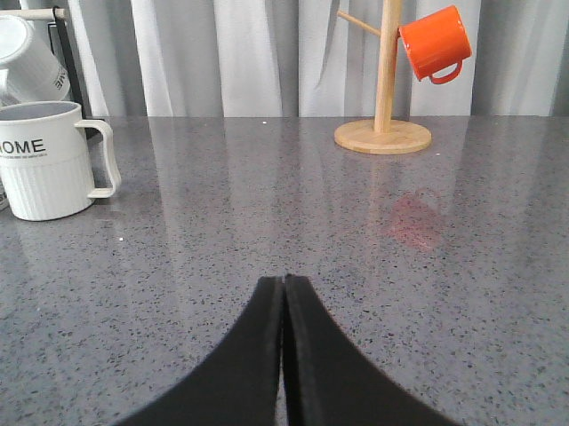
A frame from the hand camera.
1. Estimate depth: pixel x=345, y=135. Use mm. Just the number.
604
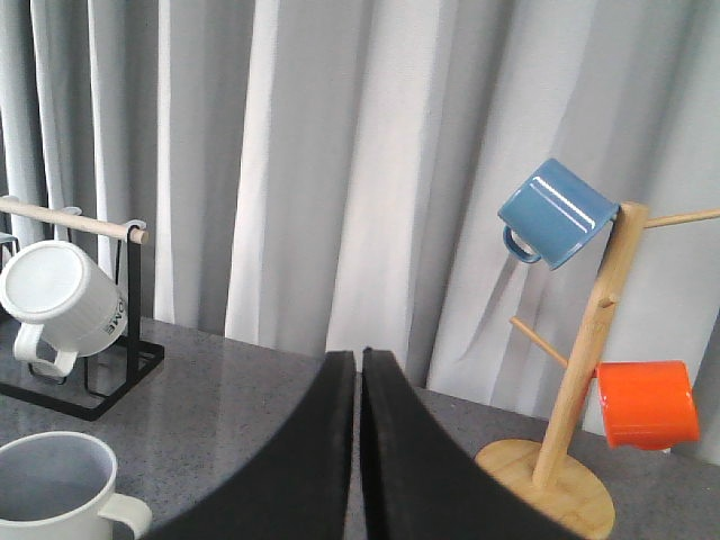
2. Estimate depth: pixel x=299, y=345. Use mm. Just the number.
727
